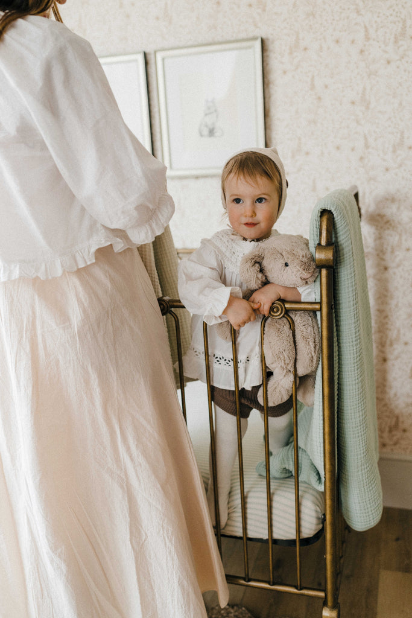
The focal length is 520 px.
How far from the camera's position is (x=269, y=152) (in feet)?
3.80

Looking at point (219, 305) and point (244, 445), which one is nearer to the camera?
point (219, 305)

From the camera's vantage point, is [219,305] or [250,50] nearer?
[219,305]

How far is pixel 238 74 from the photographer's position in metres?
1.67

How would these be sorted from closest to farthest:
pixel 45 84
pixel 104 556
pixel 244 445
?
pixel 45 84, pixel 104 556, pixel 244 445

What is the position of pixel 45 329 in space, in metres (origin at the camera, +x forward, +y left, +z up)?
(0.89, 0.27, -0.04)

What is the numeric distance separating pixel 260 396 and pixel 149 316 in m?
0.31

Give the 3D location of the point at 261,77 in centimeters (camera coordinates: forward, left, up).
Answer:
(163, -17, 72)

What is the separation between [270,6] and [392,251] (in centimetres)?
83

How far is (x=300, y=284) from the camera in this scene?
1.03 meters

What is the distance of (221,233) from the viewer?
1181mm

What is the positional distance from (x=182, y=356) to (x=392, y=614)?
85cm

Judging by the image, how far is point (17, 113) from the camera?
0.79 metres

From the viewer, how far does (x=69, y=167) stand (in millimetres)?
803

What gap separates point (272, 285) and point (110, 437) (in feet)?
1.41

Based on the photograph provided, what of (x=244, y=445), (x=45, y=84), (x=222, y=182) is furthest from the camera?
(x=244, y=445)

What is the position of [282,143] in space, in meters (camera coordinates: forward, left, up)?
(1.67, -0.24, 0.53)

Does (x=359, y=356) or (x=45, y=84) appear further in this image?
(x=359, y=356)

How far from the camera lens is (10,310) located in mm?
874

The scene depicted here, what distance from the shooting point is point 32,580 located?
3.05 ft

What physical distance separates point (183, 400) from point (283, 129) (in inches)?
37.8

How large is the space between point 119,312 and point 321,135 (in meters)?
1.01

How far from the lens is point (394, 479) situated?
1.78m
